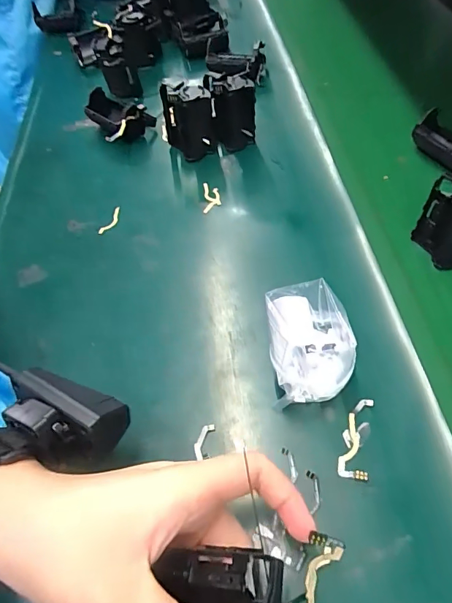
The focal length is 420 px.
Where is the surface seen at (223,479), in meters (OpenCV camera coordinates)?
(-0.001, 0.082, 0.198)

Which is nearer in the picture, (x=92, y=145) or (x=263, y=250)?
(x=263, y=250)

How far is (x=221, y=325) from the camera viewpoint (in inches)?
13.39

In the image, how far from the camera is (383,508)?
25.4 cm

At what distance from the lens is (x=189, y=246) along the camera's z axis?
0.393m

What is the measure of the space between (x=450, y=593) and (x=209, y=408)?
0.561 feet

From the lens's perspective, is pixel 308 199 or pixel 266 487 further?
pixel 308 199

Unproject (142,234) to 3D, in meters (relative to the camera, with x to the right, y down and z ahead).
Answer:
(-0.080, -0.064, 0.407)

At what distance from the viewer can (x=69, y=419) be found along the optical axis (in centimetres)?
22.9

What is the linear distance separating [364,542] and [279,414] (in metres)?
0.089

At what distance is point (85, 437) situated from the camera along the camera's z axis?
23.2cm

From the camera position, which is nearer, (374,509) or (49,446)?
(49,446)

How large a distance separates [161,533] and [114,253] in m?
0.269

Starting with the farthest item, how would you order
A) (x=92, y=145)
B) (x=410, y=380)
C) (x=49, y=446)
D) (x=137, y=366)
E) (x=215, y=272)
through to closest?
(x=92, y=145) → (x=215, y=272) → (x=137, y=366) → (x=410, y=380) → (x=49, y=446)

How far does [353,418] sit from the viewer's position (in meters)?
0.286

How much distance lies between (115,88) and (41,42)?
1.098ft

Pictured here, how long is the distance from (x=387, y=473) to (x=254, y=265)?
7.74 inches

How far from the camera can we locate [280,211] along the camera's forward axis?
415 millimetres

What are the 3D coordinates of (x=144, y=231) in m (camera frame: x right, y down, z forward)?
(-0.078, -0.068, 0.408)

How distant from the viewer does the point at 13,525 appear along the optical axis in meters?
0.187

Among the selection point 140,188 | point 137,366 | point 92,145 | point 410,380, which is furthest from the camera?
point 92,145

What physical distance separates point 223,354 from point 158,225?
0.519 feet

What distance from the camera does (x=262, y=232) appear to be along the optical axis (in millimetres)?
401
